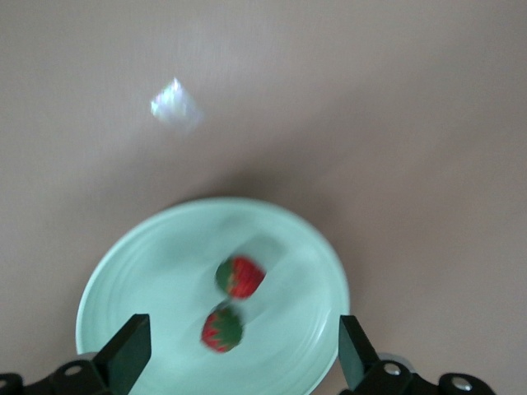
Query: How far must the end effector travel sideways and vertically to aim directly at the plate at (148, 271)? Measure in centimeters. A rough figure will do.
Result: left 7 cm and up 1 cm
